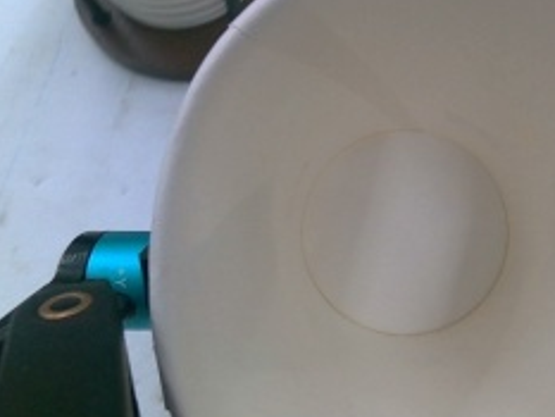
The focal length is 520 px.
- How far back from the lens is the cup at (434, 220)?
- Around 10.3 centimeters.
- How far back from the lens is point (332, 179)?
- Around 10.6 centimeters.
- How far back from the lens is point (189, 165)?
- Around 7.9 centimeters.
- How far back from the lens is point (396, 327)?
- Around 10.5 centimeters.
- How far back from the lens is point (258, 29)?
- Around 7.8 centimeters.
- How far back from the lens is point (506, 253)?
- Around 9.9 centimeters.
